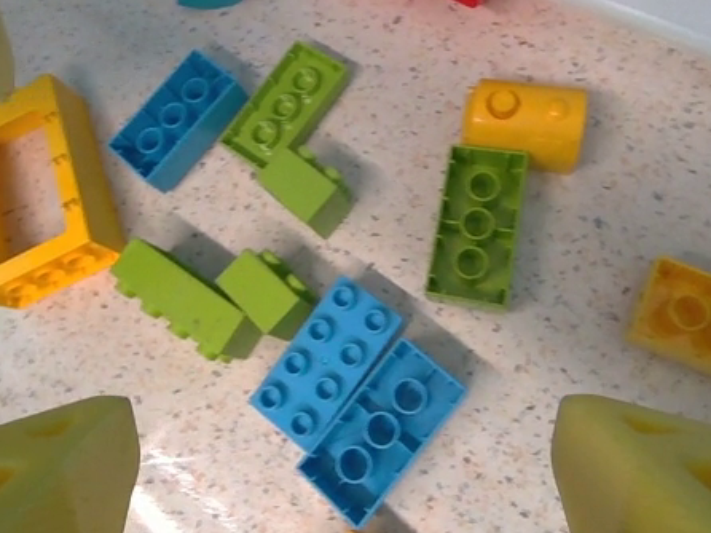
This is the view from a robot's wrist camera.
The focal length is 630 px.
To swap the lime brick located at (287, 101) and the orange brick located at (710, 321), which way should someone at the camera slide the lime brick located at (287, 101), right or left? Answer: right
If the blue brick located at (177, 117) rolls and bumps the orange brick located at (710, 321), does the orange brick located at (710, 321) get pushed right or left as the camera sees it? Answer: right
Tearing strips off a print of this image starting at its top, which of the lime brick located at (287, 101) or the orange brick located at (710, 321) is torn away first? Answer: the lime brick
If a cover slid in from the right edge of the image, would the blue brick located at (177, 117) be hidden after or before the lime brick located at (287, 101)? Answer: after
